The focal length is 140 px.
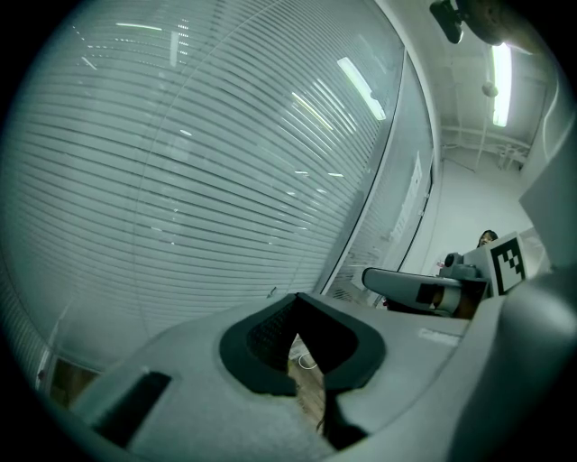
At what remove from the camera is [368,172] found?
48.4 centimetres

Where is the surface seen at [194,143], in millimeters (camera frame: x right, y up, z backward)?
(-172, 155, -189)

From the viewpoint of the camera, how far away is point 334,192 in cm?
42.8

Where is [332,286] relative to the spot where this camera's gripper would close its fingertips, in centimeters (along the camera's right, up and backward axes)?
(19.8, -23.0, -51.9)

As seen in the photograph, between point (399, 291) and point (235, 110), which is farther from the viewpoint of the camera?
point (235, 110)

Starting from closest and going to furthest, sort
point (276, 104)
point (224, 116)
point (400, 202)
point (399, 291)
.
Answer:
point (399, 291) → point (224, 116) → point (276, 104) → point (400, 202)

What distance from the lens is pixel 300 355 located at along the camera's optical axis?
786 millimetres

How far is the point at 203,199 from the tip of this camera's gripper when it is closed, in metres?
0.245

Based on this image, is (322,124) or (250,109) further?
(322,124)

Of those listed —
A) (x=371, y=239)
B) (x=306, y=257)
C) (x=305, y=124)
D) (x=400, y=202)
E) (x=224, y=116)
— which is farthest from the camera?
(x=400, y=202)

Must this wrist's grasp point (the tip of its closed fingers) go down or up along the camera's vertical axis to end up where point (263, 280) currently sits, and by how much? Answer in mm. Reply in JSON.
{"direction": "down", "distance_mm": 101}

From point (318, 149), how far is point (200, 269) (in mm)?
427

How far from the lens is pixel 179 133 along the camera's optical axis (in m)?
0.168

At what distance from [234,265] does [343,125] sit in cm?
51.6

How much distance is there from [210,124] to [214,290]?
0.377 m

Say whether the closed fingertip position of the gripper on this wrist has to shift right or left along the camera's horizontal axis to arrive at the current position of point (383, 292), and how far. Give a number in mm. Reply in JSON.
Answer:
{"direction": "right", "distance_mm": 86}

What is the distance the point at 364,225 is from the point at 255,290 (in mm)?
529

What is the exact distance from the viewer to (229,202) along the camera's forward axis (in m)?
0.267

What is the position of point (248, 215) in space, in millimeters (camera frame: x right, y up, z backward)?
(-96, 32, -300)

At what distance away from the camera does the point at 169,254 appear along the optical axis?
0.227 m

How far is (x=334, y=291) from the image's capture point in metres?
0.673

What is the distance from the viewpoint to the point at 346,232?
1.712 feet

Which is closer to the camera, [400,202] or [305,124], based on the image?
[305,124]

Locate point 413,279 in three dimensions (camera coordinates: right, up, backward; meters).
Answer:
(0.116, -0.047, -0.098)

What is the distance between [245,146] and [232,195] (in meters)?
0.103

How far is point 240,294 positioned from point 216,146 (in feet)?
1.241

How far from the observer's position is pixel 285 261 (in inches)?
16.36
